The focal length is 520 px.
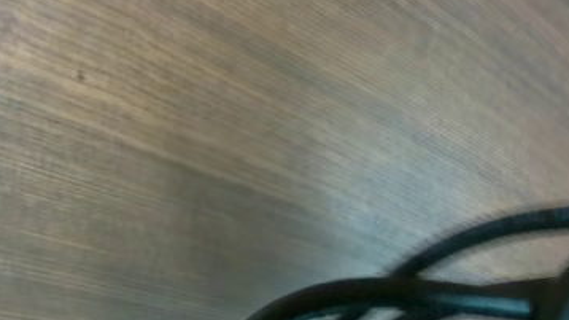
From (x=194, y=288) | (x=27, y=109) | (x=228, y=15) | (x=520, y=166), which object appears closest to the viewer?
(x=27, y=109)

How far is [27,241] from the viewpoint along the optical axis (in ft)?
0.620

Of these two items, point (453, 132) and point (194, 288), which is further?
point (453, 132)

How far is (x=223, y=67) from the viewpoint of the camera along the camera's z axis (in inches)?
8.38

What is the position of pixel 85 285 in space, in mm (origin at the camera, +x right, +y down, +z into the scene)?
(-83, 52, 204)

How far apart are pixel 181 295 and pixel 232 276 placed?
0.026 m

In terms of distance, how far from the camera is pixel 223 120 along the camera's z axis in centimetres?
21.8

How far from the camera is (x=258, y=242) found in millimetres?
241

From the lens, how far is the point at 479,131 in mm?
294

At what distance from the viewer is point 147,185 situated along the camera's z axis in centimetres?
20.8

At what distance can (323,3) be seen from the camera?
0.751ft

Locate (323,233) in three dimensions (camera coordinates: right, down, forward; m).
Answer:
(0.019, 0.037, 0.259)

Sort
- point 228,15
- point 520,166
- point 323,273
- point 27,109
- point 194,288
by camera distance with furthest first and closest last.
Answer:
point 520,166
point 323,273
point 194,288
point 228,15
point 27,109

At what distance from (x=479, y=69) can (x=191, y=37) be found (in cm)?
15.7

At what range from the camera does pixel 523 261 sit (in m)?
0.345

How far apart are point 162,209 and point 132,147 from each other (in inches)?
1.19

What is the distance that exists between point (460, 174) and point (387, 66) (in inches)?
3.24

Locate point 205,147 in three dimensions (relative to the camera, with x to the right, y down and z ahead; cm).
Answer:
(-3.4, -0.5, 21.7)

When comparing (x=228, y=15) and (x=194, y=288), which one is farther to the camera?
(x=194, y=288)

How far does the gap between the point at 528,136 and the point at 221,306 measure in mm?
202

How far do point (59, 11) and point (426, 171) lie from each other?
19.5cm

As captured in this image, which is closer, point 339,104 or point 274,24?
point 274,24

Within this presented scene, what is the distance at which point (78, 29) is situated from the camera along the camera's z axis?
18.2 cm
